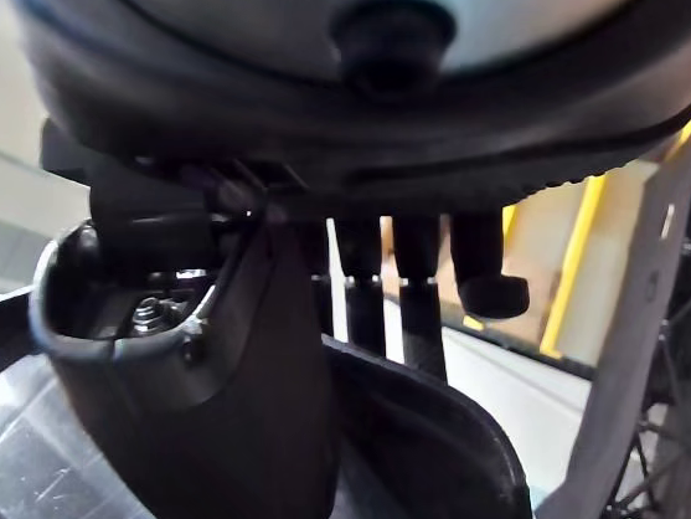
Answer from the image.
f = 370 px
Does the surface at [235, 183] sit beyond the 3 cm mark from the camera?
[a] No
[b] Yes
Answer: b
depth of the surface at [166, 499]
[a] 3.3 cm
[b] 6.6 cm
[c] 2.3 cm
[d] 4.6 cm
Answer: b
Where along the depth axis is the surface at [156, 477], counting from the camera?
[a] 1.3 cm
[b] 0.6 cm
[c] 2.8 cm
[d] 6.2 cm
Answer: d
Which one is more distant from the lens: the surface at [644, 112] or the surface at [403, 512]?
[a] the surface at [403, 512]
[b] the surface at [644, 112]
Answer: a
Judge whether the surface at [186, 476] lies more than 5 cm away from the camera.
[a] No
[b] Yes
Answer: b
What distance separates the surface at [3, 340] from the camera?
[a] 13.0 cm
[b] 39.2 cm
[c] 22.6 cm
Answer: a
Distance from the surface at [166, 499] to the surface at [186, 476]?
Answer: 0.9 cm.
